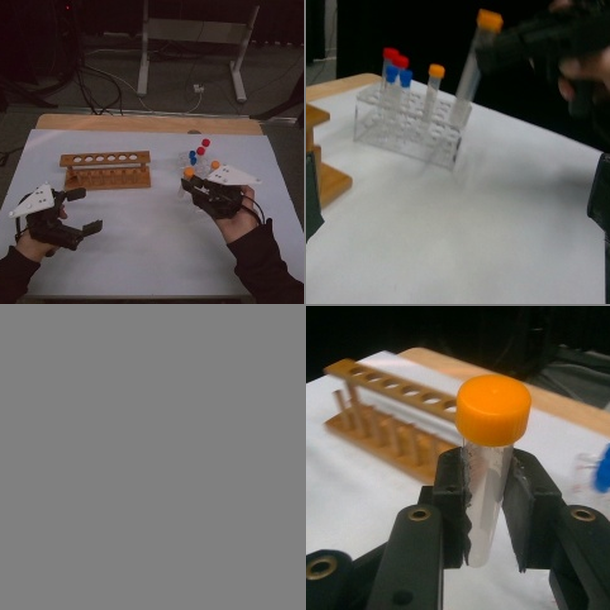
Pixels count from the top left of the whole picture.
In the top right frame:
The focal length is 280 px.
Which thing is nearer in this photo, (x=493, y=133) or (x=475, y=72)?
(x=475, y=72)

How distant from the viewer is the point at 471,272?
0.26 metres

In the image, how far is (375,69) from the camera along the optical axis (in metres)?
1.55

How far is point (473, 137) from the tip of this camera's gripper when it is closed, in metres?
0.39

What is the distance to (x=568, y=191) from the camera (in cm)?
42.5

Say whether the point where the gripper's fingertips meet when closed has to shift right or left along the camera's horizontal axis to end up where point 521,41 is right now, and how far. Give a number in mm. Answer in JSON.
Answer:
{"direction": "right", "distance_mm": 62}

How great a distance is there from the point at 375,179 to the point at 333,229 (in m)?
0.09

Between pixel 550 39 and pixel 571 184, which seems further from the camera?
pixel 571 184

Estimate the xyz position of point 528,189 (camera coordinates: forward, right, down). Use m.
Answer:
(0.404, 0.098, 0.053)

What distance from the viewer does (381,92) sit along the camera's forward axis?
39.0 centimetres

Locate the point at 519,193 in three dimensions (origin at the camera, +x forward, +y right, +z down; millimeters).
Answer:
(391, 83, 57)

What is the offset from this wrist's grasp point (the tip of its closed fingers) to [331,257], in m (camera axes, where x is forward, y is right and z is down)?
(0.118, -0.109, 0.087)

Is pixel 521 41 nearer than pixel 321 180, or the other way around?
pixel 521 41

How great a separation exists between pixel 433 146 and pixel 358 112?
0.12 metres

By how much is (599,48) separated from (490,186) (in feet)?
0.68

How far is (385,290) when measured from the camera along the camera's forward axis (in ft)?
0.72

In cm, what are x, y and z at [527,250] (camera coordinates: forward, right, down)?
(30.4, 7.3, 10.5)

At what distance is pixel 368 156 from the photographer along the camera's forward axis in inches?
14.70

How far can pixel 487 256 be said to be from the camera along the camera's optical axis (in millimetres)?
281

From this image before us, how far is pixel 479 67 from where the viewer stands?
0.26m

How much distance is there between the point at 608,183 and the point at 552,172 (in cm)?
39.3

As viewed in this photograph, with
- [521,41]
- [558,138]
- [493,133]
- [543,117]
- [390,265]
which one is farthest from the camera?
[543,117]

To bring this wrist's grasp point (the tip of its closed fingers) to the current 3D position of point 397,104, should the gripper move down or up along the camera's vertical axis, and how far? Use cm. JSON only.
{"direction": "up", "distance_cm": 7.3}

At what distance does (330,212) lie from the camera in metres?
0.27

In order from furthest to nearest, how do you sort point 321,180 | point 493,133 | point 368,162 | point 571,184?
point 493,133 → point 571,184 → point 368,162 → point 321,180

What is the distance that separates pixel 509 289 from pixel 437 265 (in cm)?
6.9

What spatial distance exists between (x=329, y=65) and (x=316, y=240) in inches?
101.49
